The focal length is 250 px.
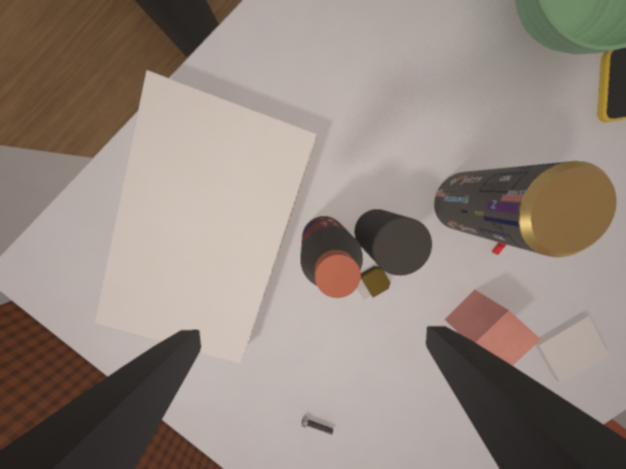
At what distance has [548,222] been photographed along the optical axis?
16.4 cm

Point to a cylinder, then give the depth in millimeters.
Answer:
[393, 240], 206 millimeters

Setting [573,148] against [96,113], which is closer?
[573,148]

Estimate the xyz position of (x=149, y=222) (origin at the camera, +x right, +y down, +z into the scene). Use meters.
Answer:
(-0.161, -0.012, 0.242)

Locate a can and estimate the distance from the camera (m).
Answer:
(531, 205), 0.162 m

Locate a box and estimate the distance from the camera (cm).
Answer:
(200, 217), 24.2 cm

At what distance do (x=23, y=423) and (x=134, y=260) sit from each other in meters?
0.31

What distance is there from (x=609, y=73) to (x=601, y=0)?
70mm

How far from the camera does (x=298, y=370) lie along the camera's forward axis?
0.32 metres

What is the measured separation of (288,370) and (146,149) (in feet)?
0.98

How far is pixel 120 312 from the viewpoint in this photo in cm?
25.9

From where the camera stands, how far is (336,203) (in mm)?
280

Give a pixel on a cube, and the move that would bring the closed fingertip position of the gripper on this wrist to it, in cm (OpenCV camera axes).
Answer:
(492, 327), offset (18.7, 4.9, 14.1)

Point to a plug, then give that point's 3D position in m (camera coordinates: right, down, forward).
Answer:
(373, 282), at (0.070, 0.056, 0.285)

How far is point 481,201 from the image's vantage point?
0.666ft

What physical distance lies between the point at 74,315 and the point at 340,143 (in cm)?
37.4

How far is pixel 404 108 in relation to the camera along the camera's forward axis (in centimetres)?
26.3

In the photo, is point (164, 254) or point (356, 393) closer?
point (164, 254)

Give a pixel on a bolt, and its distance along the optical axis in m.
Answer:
(316, 425), 0.326 m

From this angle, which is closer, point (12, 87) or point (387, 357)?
point (387, 357)

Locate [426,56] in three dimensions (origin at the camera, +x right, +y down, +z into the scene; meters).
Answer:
(0.118, -0.184, 0.254)

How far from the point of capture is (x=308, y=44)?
248mm

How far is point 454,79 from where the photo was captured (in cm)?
25.9
